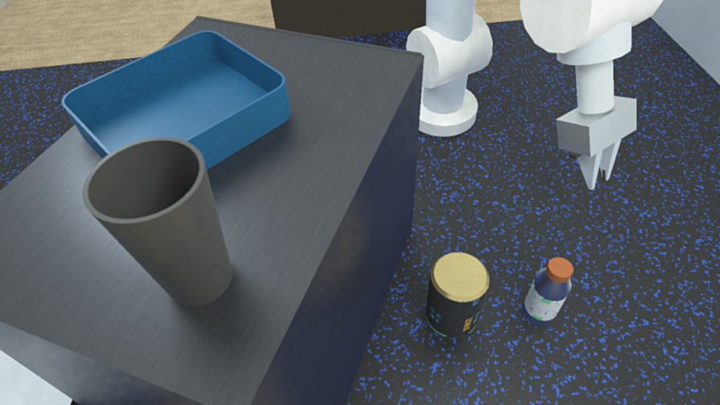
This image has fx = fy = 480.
Seen from the camera, the bottle at (548, 292) lies at a depth of 617mm.
The actual distance between the cup at (172, 233) and the can at (456, 293) is close to 397mm.
Between the point at (164, 140) and the can at (456, 293), the one that lies farther from the camera is the can at (456, 293).
Depth-wise, the tray at (183, 99) exceeds the cup at (172, 233) by 234mm.
From the lens, the point at (619, 126) is about 613mm away.
